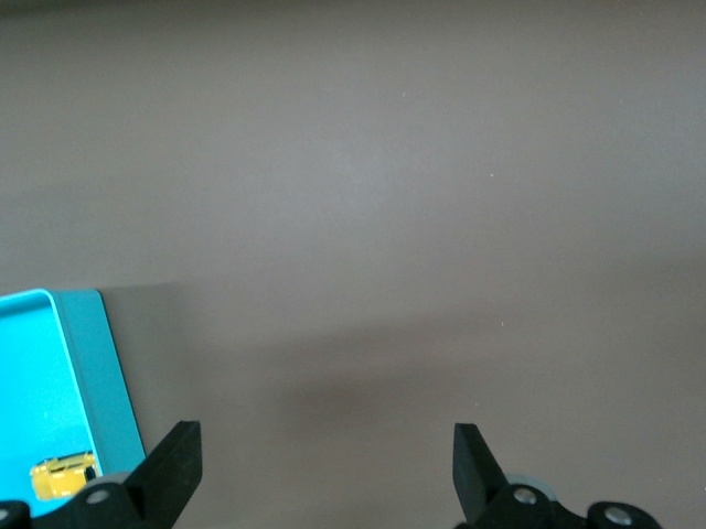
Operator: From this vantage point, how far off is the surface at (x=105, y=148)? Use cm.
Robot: Roughly 54 centimetres from the viewpoint.
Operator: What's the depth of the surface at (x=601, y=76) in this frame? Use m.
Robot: Maybe 0.55 metres.
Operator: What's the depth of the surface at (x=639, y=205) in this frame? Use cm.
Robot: 56 centimetres from the camera.
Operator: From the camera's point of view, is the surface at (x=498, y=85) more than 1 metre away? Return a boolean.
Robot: false
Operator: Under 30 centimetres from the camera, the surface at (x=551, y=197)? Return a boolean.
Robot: false
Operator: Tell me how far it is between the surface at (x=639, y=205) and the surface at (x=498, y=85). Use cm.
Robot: Somewhere around 24 centimetres.
